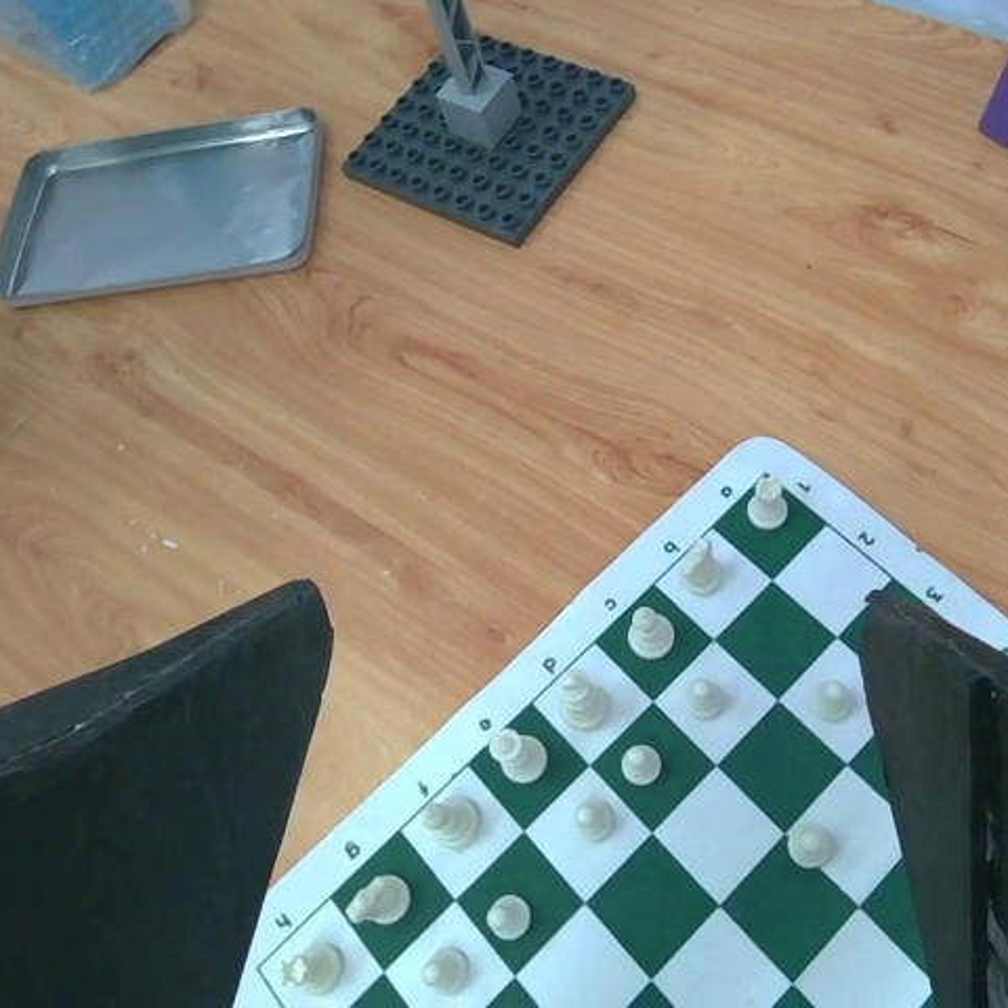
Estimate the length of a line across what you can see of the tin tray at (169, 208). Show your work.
Real span ≈ 19.8 cm
Edge pixels: (0, 237), (317, 184)
Span in the image = √((317 − 0)² + (237 − 184)²) = 321 px
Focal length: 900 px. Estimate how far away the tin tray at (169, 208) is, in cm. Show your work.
Depth = focal length × real span ÷ span in the image = 900 × 19.8 ÷ 321 = 55.5 cm
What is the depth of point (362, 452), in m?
0.451
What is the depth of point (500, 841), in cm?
36.3
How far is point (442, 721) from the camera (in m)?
0.388
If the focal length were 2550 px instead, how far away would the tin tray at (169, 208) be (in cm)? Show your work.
Depth = focal length × real span ÷ span in the image = 2550 × 19.8 ÷ 321 = 157.3 cm
